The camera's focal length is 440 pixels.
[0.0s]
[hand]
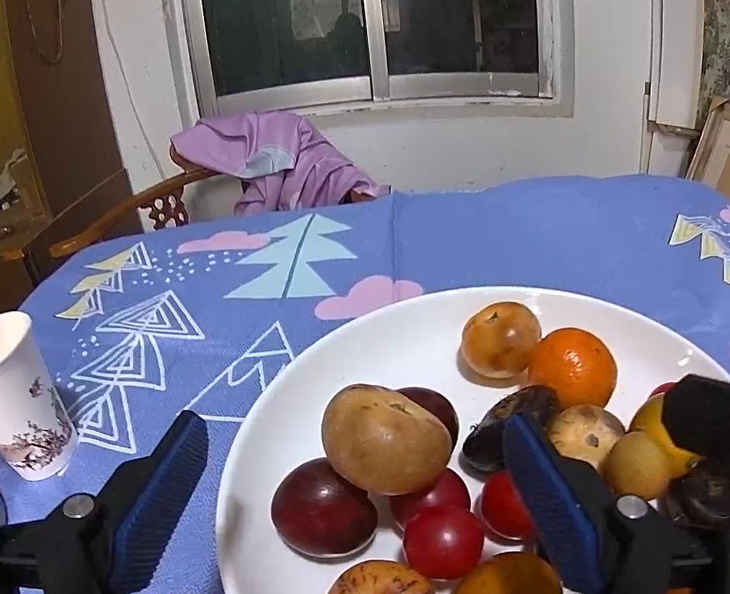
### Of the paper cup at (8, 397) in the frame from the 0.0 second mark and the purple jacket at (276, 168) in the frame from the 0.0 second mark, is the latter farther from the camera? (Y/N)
Y

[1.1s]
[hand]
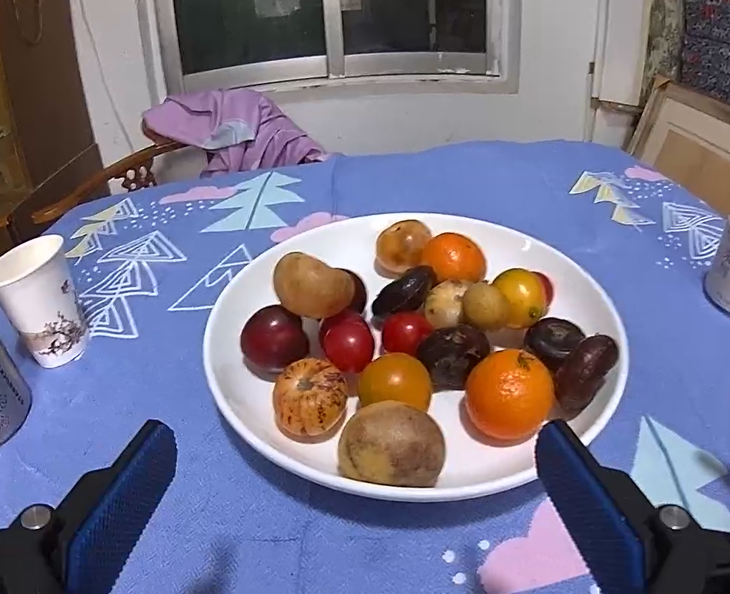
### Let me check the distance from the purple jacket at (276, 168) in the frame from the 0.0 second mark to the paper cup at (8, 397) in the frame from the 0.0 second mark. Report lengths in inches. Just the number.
32.0

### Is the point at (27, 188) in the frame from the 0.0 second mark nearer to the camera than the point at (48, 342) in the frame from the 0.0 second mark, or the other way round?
point at (48, 342) in the frame from the 0.0 second mark

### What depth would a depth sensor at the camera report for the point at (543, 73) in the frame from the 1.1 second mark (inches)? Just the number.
49.0

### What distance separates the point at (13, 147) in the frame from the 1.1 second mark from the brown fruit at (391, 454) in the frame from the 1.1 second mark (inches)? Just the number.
44.8

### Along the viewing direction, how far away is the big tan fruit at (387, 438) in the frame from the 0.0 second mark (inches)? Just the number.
5.3

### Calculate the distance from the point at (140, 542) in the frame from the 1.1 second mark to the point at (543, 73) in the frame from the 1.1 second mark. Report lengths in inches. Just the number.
61.0

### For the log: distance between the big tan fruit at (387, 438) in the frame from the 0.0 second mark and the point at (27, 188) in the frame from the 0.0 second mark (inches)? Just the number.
43.2

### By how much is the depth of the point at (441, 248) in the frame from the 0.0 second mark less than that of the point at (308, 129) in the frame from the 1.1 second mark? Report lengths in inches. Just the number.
36.2

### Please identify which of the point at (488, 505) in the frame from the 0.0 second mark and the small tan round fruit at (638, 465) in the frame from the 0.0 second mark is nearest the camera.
small tan round fruit at (638, 465) in the frame from the 0.0 second mark

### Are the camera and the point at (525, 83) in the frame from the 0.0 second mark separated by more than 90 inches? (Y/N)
N

